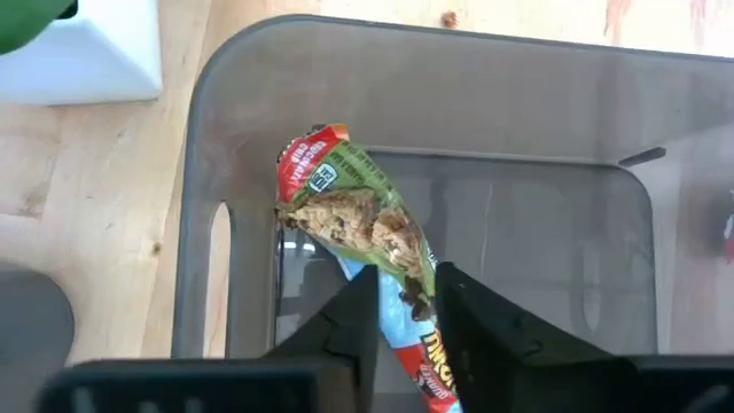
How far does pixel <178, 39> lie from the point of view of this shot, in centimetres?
~16.0 cm.
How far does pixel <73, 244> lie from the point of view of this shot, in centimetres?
~14.8 cm.
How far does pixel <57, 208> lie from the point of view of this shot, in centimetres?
~14.9 cm.
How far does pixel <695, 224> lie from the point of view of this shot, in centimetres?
~18.2 cm.
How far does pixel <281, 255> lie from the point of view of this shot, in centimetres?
~15.6 cm.
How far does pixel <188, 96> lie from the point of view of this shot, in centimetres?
~15.9 cm.
